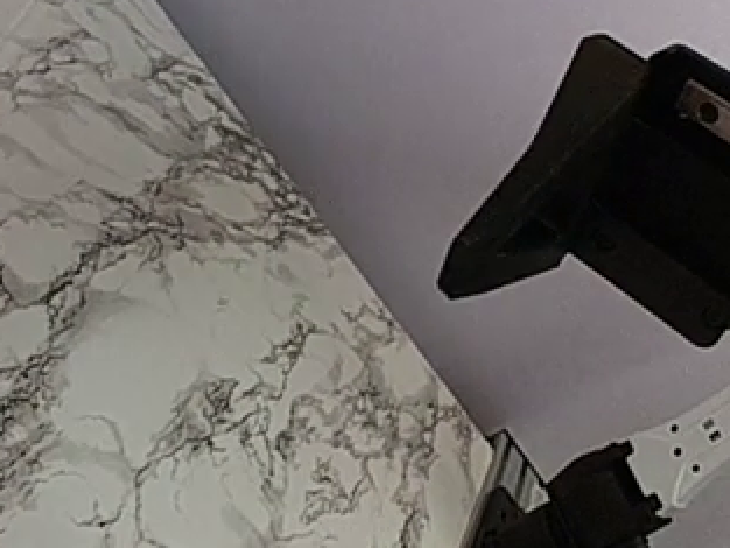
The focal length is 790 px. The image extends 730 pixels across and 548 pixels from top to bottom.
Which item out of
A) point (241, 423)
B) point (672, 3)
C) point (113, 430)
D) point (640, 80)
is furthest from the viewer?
point (672, 3)

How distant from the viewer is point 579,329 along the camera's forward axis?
76.9 cm

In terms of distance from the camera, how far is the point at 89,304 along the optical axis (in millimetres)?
429

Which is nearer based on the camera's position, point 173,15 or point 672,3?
point 672,3

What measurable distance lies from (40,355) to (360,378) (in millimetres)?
316

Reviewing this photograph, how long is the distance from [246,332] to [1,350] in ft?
0.700

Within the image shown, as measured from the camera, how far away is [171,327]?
47.8 centimetres

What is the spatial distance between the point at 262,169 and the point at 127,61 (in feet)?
0.549

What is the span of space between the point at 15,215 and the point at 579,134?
0.349 metres

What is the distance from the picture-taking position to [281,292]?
0.623 meters

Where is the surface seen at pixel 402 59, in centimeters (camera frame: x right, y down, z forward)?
(3.8, -21.5, 77.3)

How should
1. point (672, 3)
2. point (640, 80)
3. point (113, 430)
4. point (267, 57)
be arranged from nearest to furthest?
point (640, 80) → point (113, 430) → point (672, 3) → point (267, 57)

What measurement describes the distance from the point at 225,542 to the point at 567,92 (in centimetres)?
31.2

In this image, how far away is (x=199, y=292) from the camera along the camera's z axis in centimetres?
52.8

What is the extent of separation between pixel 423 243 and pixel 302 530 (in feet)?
1.309

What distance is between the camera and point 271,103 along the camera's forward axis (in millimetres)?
818

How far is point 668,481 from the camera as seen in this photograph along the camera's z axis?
52.7cm

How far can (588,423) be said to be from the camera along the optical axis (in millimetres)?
789

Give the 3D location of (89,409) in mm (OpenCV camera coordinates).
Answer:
(-140, 69, 380)

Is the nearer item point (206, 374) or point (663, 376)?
point (206, 374)

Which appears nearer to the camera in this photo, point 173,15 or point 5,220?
point 5,220

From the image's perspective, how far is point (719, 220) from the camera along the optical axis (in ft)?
0.674

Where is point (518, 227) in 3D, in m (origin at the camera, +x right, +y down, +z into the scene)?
(0.037, -0.011, 0.185)
